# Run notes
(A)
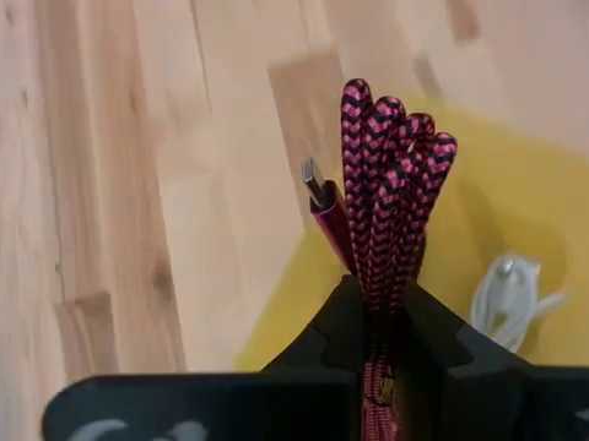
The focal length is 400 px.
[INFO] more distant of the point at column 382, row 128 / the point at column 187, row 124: point at column 187, row 124
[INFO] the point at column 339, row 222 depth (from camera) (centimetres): 10.1
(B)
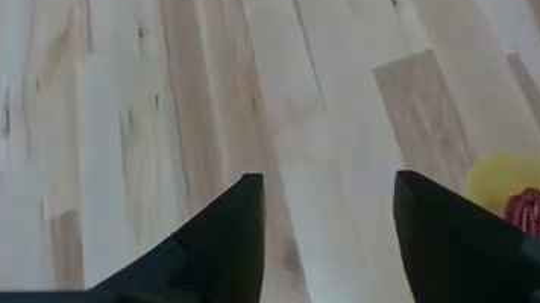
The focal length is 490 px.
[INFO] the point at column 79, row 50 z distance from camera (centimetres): 48.6
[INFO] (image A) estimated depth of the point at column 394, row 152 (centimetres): 8.0
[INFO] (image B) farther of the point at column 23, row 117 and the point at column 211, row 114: point at column 23, row 117
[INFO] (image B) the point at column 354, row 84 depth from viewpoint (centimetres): 37.8
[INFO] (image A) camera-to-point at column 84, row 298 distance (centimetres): 27.6
